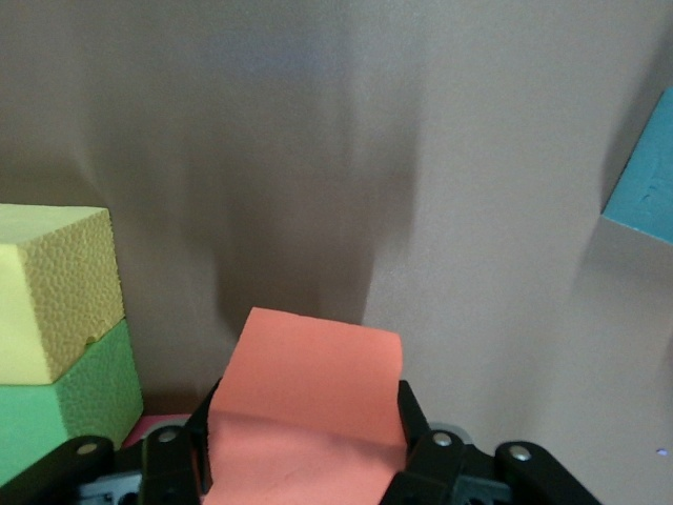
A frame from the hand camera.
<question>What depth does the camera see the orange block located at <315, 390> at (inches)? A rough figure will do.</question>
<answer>5</answer>
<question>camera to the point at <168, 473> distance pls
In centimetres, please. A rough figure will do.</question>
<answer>9</answer>
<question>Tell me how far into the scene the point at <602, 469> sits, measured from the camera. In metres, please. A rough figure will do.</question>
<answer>0.25</answer>
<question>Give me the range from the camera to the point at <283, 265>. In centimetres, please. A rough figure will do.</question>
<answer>20</answer>
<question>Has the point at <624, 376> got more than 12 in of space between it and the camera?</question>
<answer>No.</answer>
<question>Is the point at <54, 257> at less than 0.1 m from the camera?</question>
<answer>No.</answer>
